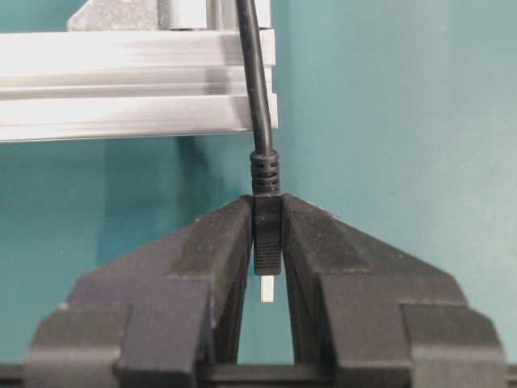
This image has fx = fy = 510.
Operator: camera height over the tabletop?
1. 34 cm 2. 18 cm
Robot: 2.
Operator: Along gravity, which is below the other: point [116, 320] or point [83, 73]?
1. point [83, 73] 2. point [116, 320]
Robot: 1.
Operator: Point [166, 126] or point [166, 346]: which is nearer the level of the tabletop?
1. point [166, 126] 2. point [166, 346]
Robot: 1.
